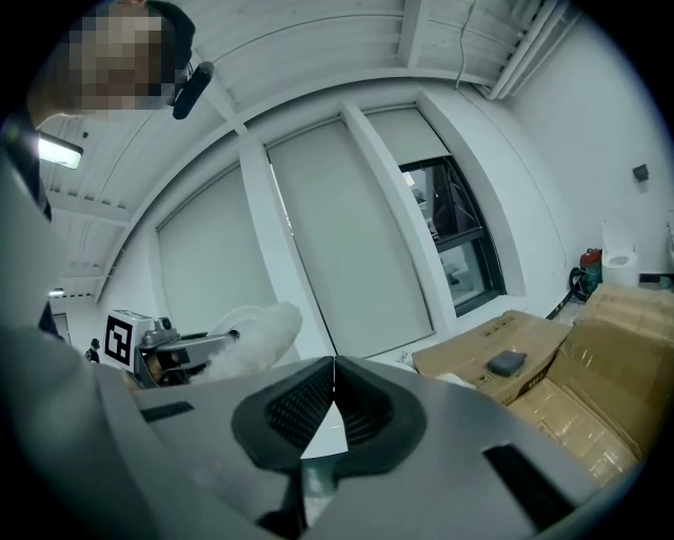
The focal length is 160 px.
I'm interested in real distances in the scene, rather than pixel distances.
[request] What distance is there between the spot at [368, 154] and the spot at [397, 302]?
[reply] roughly 115.3 centimetres
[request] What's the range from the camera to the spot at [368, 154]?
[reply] roughly 105.8 centimetres
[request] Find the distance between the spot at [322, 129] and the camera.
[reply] roughly 114.8 centimetres
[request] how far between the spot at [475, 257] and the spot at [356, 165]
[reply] roughly 142.0 centimetres
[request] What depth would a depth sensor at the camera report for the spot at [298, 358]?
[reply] roughly 114.8 centimetres
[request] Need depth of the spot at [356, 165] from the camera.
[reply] roughly 113.0 centimetres
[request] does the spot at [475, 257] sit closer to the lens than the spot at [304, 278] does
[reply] no
